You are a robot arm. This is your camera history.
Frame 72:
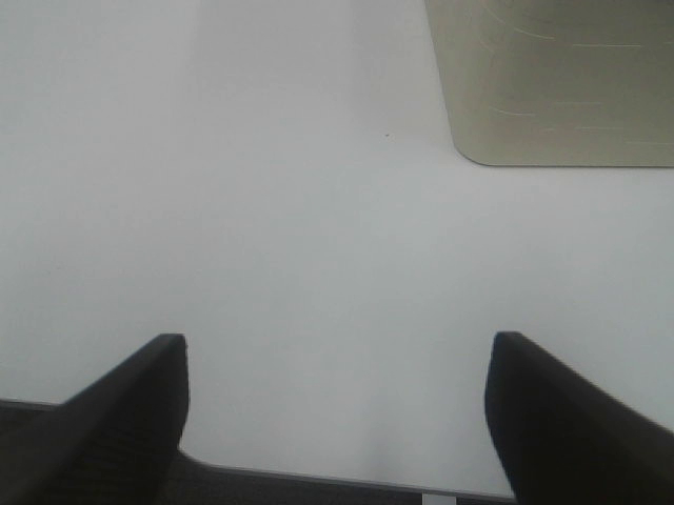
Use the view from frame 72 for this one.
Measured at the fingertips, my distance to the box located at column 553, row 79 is 12 in.
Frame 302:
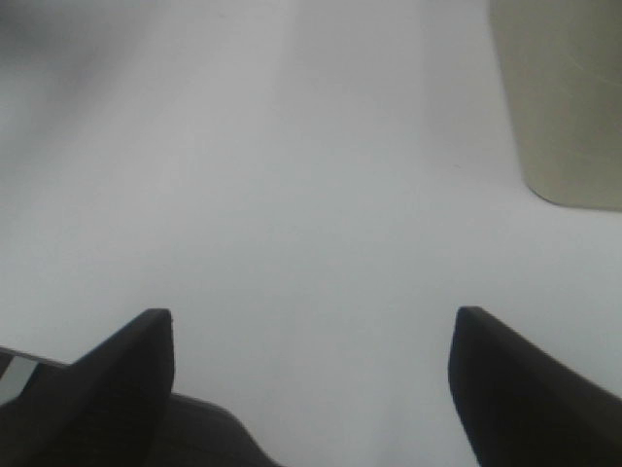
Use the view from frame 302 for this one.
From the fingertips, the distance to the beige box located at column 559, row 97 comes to 12 in.
